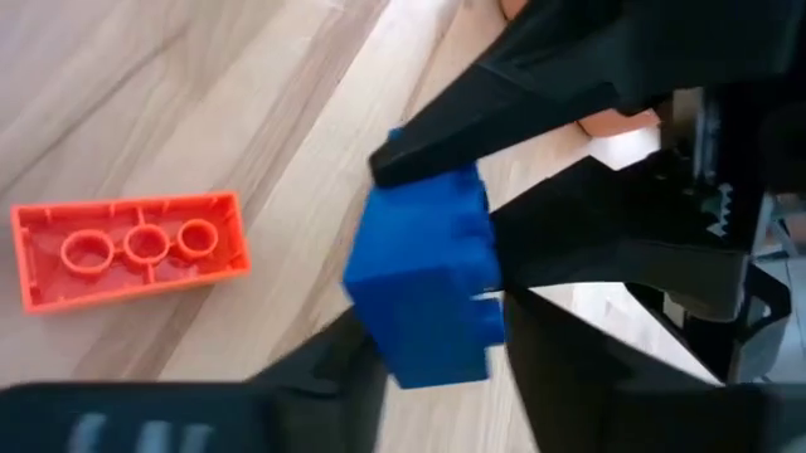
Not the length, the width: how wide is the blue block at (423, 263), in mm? 26 mm
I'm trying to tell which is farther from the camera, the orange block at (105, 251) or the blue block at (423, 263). the orange block
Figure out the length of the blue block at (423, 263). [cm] 4.3 cm
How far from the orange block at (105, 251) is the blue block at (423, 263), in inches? 4.7 in
